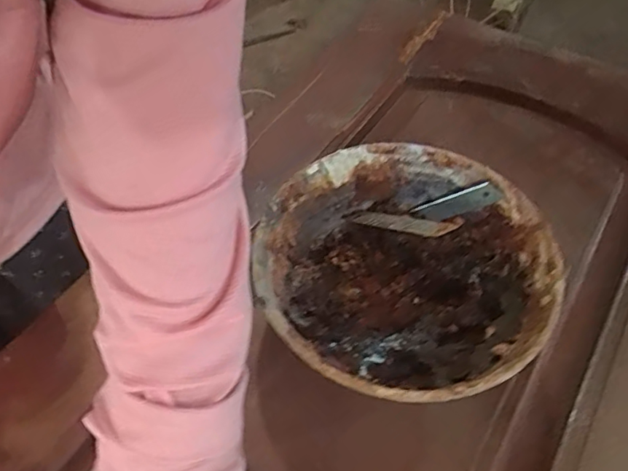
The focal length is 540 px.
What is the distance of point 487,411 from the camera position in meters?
0.382

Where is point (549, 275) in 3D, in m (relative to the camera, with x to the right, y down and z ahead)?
(0.160, 0.027, 0.366)

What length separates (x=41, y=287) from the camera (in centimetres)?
47.4

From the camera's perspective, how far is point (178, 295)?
0.257m

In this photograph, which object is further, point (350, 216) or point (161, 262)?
point (350, 216)

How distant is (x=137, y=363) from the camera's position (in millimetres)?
262

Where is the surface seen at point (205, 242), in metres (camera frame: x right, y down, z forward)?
(-0.052, 0.003, 0.258)

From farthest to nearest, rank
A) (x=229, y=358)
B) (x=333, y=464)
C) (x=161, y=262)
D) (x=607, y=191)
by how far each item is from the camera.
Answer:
(x=607, y=191), (x=333, y=464), (x=229, y=358), (x=161, y=262)

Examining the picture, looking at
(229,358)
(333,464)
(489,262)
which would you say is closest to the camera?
(229,358)

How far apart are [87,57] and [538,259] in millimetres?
315

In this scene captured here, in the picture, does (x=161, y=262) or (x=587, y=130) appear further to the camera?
(x=587, y=130)

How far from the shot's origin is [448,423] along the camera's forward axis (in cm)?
38.4

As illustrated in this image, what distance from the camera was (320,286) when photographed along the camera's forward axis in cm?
42.5

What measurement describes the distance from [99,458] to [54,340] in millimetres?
174

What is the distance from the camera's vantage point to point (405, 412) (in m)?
0.392

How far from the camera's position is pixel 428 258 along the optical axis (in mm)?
437

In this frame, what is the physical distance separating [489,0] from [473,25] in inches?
67.53

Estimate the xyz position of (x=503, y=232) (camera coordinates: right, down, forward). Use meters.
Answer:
(0.146, -0.003, 0.418)

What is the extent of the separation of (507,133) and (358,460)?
391mm

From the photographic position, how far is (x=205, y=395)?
0.899 feet

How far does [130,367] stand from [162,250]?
2.42 inches

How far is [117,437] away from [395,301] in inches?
9.16

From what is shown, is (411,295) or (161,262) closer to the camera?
(161,262)
